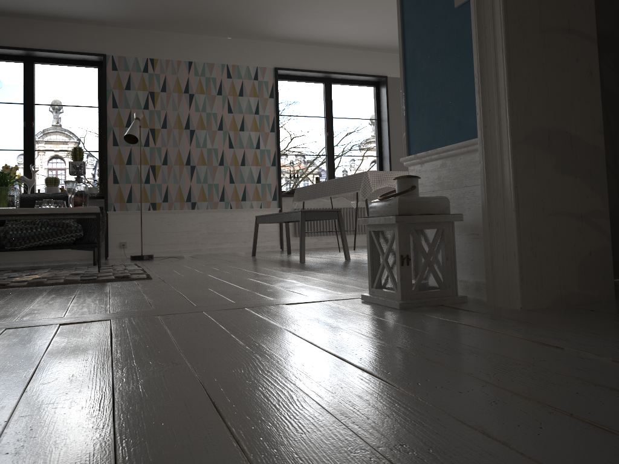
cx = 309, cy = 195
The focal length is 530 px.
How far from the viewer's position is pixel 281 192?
7.82 m

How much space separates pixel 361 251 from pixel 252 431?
18.8 ft

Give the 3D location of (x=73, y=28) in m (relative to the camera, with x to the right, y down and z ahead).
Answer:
(-3.00, -2.12, 6.79)

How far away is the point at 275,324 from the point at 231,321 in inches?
6.8

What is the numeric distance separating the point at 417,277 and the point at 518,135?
598 mm

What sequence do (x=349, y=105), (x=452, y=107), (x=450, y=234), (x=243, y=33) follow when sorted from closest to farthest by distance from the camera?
(x=450, y=234) < (x=452, y=107) < (x=243, y=33) < (x=349, y=105)

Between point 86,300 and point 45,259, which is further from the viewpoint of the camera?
point 45,259

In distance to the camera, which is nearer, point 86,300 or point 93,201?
point 86,300

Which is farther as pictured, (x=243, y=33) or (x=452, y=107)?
(x=243, y=33)

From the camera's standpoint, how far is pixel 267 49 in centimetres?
769

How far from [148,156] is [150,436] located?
21.6 ft

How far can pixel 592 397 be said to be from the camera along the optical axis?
867 mm

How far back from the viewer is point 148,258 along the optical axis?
6.04m

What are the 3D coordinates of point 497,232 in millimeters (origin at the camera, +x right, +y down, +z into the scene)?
(643, 126, 1831)

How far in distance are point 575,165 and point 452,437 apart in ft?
4.68

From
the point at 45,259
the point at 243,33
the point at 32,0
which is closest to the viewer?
the point at 32,0

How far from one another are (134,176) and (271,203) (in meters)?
1.87

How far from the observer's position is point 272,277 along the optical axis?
3.29 metres

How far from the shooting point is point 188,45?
23.9ft

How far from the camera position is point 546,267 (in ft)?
5.87

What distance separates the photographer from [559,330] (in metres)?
1.40

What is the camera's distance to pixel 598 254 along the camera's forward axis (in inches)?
73.8

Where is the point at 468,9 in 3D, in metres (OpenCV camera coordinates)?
(0.60, -0.70, 2.02)
